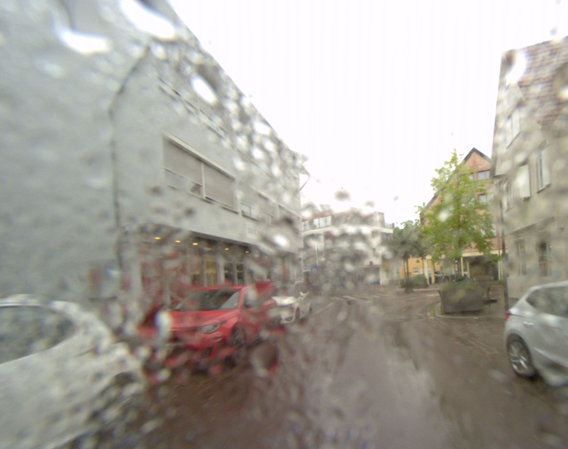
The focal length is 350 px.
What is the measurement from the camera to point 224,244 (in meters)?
15.0

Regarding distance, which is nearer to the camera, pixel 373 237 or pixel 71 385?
pixel 71 385

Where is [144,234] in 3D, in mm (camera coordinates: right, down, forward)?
(-3745, 370, 10578)

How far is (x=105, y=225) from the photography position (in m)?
10.8

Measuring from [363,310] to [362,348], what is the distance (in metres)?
9.76

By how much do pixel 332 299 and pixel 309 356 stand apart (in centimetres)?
2147

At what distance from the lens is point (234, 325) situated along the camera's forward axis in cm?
663

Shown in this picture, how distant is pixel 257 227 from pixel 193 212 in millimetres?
5242

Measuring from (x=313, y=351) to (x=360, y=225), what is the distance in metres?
48.9

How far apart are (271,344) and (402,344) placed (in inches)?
133

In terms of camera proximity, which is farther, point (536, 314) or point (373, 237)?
point (373, 237)

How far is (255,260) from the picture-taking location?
61.7ft

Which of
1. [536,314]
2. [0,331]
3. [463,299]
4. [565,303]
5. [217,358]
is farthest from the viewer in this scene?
[463,299]

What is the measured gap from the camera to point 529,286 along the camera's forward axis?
14167 mm

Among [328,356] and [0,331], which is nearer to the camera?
[0,331]

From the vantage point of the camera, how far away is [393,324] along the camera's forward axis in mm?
11994

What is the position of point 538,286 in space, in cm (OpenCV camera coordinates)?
(1082, 250, 1312)

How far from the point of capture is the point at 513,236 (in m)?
16.7

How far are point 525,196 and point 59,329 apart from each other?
16.3m

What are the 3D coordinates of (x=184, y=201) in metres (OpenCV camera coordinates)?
(-2.89, -0.61, 11.58)

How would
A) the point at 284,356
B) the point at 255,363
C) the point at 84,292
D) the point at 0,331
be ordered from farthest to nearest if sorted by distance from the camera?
the point at 84,292 → the point at 284,356 → the point at 255,363 → the point at 0,331

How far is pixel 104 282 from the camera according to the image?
415 inches

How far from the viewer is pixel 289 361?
726 cm
